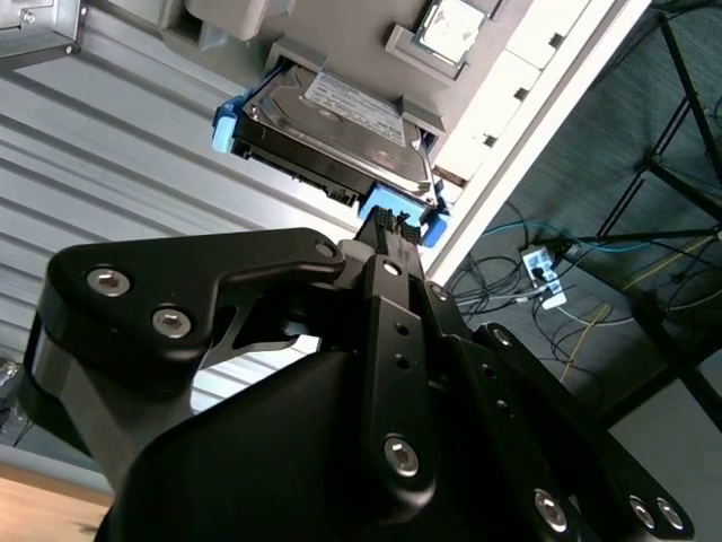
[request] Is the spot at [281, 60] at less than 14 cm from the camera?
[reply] no
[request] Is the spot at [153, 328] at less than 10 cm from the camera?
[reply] yes
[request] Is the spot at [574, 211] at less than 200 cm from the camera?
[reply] yes
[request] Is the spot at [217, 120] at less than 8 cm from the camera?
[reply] no
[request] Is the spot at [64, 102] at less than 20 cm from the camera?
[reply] no
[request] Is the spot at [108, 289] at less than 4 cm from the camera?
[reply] no
